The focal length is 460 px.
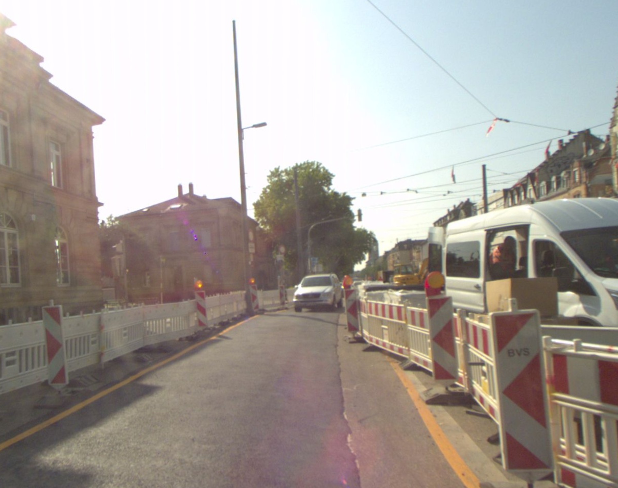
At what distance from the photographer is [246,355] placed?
960 centimetres

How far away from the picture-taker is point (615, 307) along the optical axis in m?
6.68

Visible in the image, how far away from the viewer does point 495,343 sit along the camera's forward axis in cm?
586

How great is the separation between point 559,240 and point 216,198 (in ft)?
162

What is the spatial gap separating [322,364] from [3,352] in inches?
234

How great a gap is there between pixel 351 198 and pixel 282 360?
2032 inches

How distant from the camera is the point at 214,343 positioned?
11363 millimetres

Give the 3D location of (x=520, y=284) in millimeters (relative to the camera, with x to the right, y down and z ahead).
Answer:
(4101, 870, 10234)

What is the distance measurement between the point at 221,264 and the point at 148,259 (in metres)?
8.02

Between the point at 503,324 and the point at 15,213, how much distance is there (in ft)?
53.6

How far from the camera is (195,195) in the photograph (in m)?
55.3

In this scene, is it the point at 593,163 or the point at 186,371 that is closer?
the point at 186,371

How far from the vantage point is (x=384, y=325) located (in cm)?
898

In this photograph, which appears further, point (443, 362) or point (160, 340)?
point (160, 340)

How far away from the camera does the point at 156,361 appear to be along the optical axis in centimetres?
937

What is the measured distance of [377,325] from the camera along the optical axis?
9391mm

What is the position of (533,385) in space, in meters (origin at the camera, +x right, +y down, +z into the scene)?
(1.40, 0.92, 3.22)

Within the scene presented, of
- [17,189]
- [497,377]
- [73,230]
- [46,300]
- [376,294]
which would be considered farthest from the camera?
[73,230]

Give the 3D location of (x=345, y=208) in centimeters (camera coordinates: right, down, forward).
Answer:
(394, -440, 6140)

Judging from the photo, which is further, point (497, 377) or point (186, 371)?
point (186, 371)

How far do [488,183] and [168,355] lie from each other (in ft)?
96.6

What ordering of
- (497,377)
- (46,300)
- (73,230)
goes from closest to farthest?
(497,377), (46,300), (73,230)

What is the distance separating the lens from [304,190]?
5732 centimetres
